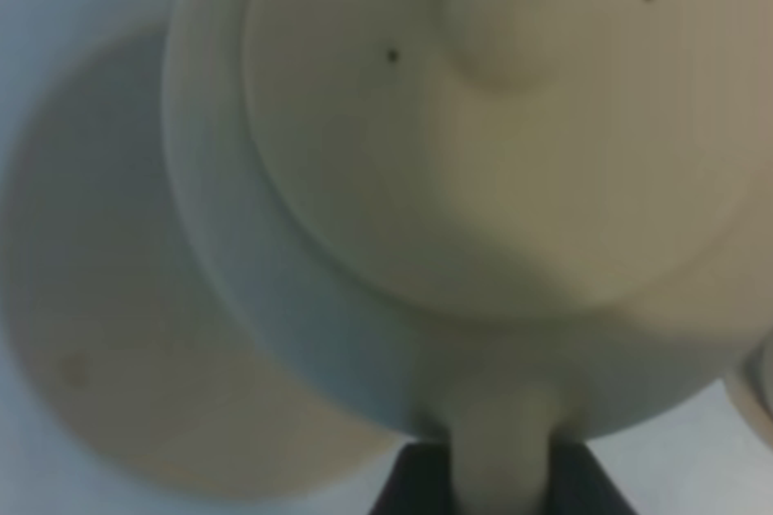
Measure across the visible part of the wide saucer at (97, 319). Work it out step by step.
Physical span ≈ 10.2 cm
Edge pixels: (44, 104), (258, 497)
Span in the image = √((258 − 44)² + (497 − 104)²) = 447 px
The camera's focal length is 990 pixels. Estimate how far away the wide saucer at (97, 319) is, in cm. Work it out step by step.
Depth = focal length × physical span / span in the image = 990 × 10.2 / 447 = 22.6 cm
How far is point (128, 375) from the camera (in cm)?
22.7
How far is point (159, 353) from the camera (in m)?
0.226
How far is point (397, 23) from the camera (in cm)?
10.6
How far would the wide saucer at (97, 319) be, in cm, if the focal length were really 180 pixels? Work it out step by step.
Depth = focal length × physical span / span in the image = 180 × 10.2 / 447 = 4.1 cm
